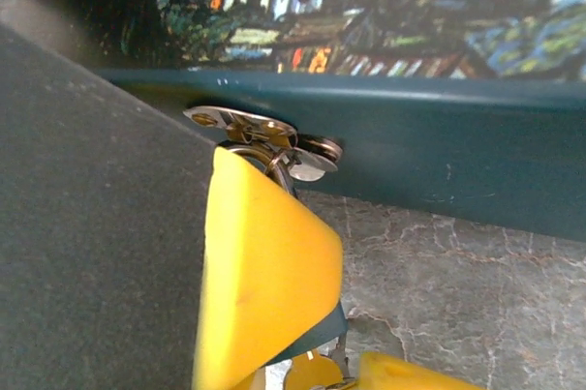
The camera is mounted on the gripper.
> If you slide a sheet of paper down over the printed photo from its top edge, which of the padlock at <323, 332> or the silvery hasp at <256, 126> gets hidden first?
the silvery hasp
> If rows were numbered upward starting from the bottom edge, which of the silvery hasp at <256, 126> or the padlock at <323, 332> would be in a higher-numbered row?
the silvery hasp
